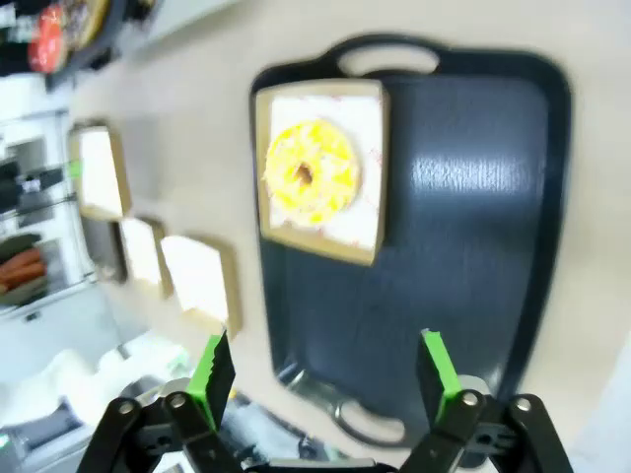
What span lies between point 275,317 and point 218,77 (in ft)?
0.97

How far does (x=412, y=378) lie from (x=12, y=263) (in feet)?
13.82

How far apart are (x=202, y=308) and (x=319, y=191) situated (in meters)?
0.36

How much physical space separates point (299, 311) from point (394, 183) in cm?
19.6

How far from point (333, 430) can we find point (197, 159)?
41.0cm

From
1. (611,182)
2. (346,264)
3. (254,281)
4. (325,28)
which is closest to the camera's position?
(611,182)

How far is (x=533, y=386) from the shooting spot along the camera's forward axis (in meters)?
0.27

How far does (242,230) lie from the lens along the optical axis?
436mm

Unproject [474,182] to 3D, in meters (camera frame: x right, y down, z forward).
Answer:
(0.117, -0.047, 0.252)

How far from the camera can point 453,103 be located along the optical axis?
243mm

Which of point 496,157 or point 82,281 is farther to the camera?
point 82,281

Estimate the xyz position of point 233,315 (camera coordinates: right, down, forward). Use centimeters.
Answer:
(-12.3, 10.1, 48.8)

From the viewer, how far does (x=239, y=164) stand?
0.40 m

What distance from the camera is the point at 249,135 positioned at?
37.8 centimetres

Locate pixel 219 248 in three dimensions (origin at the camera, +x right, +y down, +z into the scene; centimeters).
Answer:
(-13.8, 0.6, 47.8)

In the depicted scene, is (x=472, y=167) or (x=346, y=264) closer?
(x=472, y=167)

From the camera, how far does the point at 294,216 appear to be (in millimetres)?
323

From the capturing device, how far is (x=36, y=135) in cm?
295.3

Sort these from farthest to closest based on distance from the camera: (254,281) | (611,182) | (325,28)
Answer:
(254,281) > (325,28) > (611,182)

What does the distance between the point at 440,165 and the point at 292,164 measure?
12.5 cm

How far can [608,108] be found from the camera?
0.18 metres

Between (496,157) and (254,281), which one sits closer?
(496,157)

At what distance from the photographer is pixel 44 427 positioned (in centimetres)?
301.5
